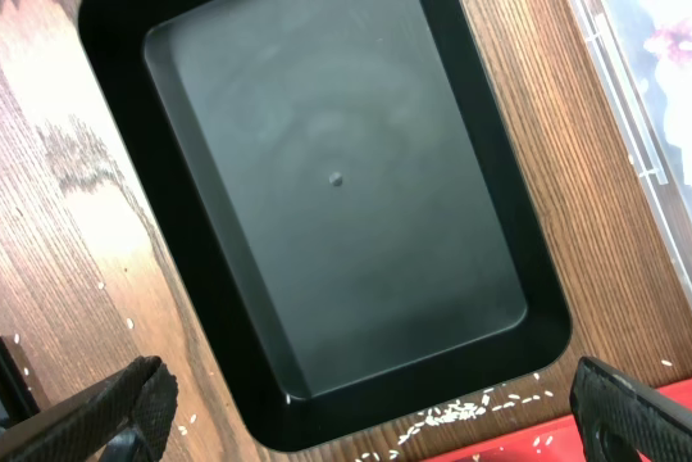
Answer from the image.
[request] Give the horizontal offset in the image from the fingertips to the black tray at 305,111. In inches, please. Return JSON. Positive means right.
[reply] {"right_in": -1.6}
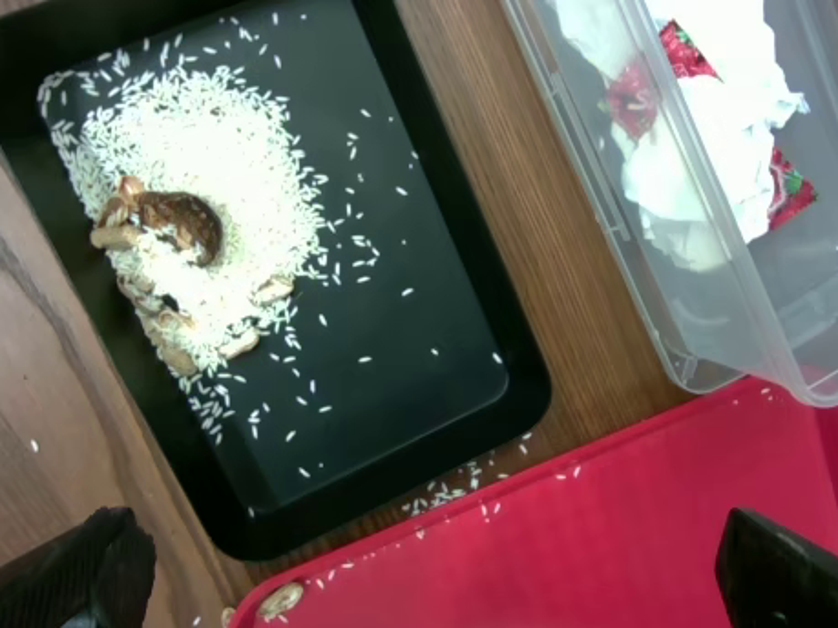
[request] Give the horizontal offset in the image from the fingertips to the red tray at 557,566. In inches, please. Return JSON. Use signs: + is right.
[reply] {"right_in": 3.0}
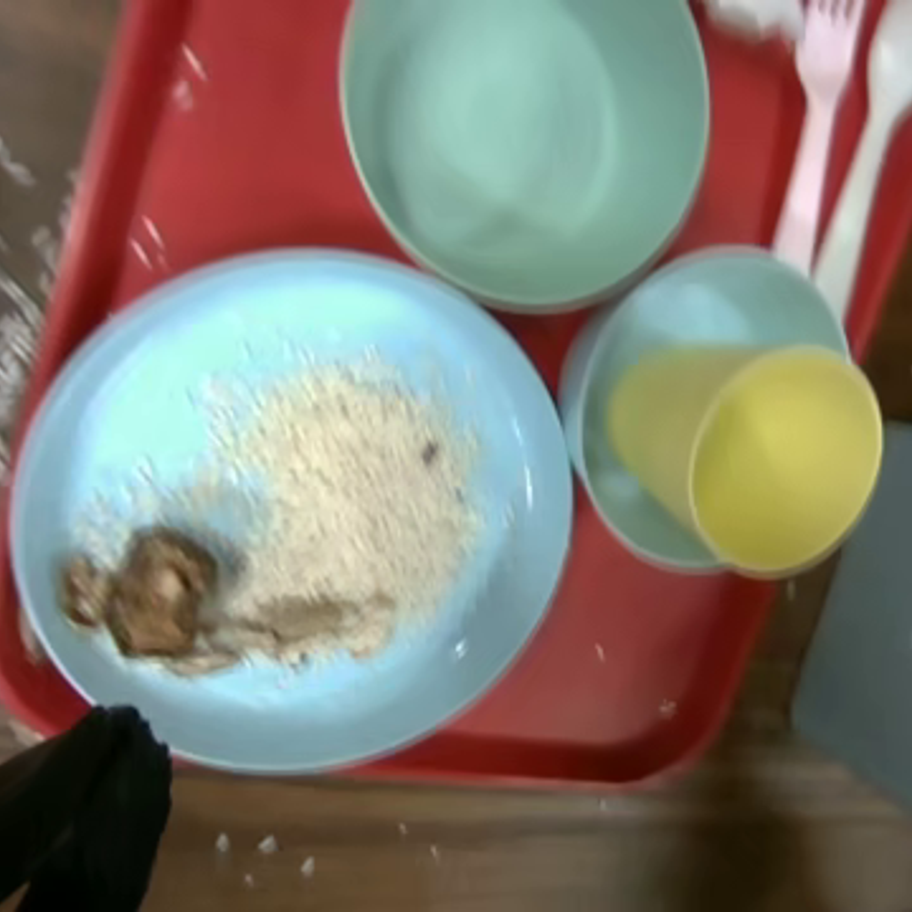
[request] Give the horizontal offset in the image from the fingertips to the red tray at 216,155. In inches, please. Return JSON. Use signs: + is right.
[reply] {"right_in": -4.3}
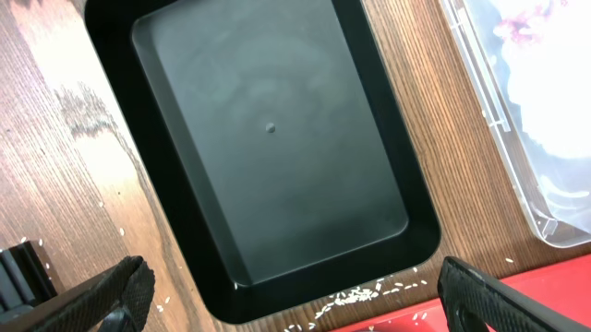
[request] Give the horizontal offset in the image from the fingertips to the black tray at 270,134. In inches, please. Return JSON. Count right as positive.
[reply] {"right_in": -0.8}
